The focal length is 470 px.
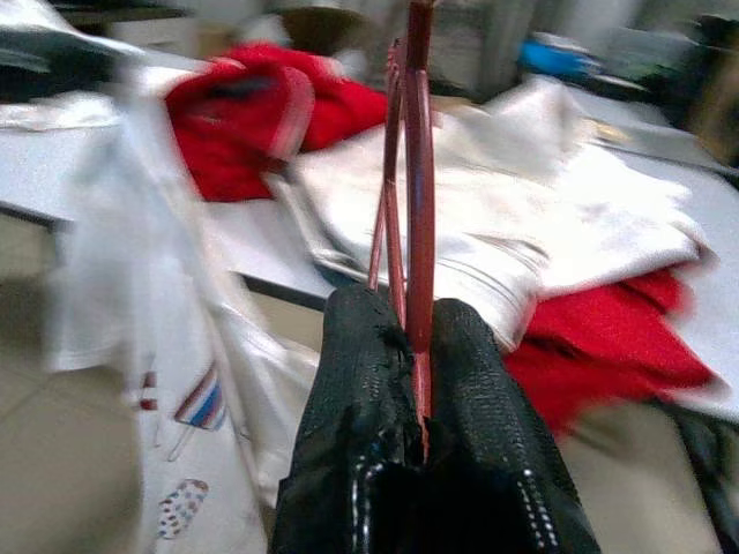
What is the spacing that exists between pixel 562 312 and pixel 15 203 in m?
0.518

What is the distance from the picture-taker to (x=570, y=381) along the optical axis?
0.343 metres

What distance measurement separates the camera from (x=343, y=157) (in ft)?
1.621

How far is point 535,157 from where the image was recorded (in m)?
0.504

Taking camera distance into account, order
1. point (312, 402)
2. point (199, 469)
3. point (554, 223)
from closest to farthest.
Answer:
point (312, 402), point (199, 469), point (554, 223)

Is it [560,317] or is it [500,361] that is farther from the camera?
[560,317]

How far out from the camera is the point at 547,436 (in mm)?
62

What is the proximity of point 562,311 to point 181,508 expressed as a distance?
1.070ft

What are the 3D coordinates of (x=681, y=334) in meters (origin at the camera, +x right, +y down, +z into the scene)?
(0.265, 0.051, 0.402)

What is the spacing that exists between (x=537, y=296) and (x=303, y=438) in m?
0.347

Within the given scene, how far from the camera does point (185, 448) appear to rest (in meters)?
0.335

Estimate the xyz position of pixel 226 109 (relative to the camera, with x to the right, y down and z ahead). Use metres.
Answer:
(-0.145, -0.166, 0.471)

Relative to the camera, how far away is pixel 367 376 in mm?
64

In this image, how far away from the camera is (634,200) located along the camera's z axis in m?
0.456

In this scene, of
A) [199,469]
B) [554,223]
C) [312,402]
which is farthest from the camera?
[554,223]

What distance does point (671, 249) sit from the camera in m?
0.423

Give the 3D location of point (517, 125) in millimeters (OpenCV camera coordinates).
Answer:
(159, -162, 511)

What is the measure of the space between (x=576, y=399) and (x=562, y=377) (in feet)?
0.078

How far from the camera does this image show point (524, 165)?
50.0cm

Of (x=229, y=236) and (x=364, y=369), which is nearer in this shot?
(x=364, y=369)

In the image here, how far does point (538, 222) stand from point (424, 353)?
15.44 inches

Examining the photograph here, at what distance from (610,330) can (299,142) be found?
34.1cm

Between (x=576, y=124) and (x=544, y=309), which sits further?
(x=576, y=124)
